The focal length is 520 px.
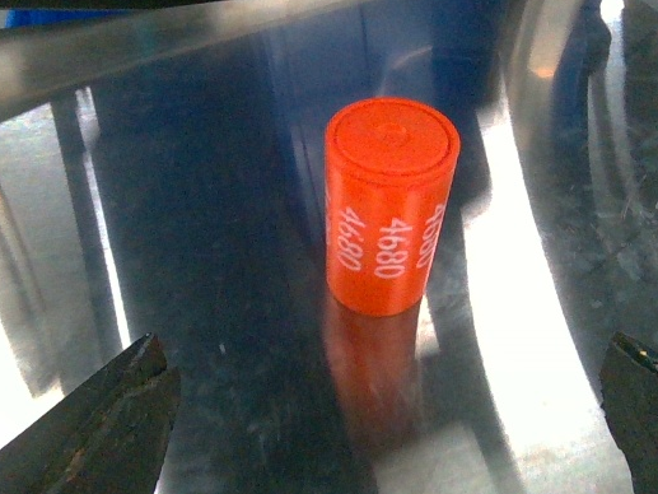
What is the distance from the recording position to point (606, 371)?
3.88 inches

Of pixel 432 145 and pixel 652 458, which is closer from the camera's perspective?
pixel 652 458

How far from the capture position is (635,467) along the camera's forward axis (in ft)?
0.30

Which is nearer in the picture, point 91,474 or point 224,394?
point 91,474

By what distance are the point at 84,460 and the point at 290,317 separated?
0.545ft

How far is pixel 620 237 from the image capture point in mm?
269

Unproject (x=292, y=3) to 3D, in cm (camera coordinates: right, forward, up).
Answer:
(-3.3, 44.9, 21.6)

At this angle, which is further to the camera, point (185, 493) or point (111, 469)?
point (185, 493)

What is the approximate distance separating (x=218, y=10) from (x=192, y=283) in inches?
11.44

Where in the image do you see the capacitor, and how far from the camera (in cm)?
(390, 208), 18.0 cm

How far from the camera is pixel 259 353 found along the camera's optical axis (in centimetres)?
22.4

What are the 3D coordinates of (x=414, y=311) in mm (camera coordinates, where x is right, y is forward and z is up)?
(39, 235, -29)

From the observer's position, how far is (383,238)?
0.19m

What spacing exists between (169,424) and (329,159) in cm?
11.4

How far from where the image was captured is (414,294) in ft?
0.74

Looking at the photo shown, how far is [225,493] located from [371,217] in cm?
11.2

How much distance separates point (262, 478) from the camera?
0.19 metres

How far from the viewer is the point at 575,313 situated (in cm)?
23.7
